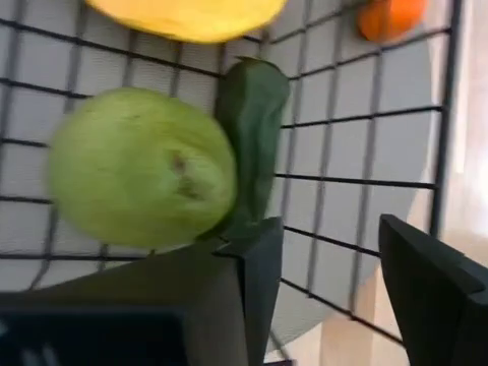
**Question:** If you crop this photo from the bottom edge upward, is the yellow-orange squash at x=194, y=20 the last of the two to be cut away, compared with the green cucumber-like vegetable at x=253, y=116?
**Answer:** yes

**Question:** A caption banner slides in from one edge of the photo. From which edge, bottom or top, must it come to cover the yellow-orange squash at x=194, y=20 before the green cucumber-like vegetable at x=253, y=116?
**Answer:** top

